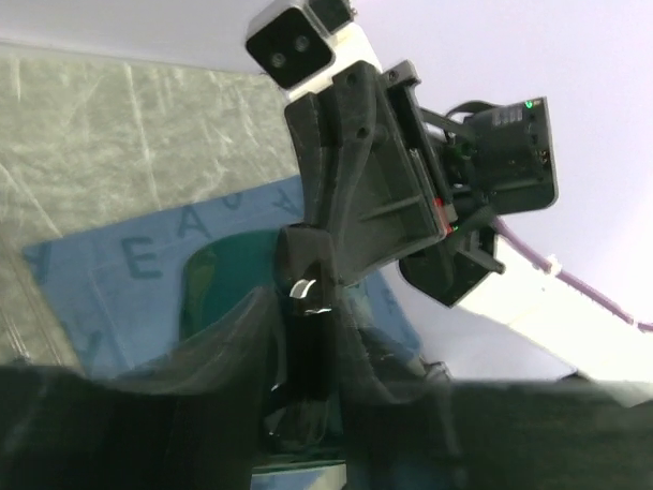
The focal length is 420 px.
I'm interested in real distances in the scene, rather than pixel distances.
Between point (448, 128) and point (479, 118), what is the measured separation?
0.098 ft

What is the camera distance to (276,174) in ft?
2.519

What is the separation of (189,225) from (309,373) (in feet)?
1.641

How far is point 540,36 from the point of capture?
63.3 centimetres

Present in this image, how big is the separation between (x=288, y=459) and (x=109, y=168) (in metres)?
0.521

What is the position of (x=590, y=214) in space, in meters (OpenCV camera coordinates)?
(0.413, -0.047, 0.659)

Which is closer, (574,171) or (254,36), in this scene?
(254,36)

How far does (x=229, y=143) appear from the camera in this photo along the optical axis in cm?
71.8

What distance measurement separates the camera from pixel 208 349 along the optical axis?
0.089 metres

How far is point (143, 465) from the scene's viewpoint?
0.050 metres

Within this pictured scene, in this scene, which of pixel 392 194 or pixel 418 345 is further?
pixel 418 345

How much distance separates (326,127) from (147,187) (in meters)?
0.428

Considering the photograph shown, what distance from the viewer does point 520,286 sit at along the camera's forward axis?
1.076ft

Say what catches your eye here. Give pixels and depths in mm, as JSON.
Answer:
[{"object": "mug", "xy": [219, 278], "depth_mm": 169}]

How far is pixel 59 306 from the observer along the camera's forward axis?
437 mm

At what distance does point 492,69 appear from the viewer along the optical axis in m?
0.682

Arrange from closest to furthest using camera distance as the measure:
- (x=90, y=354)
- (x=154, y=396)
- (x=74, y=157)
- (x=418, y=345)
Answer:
(x=154, y=396) → (x=90, y=354) → (x=74, y=157) → (x=418, y=345)

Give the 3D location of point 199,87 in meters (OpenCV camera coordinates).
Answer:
(-0.219, -0.273, 0.722)
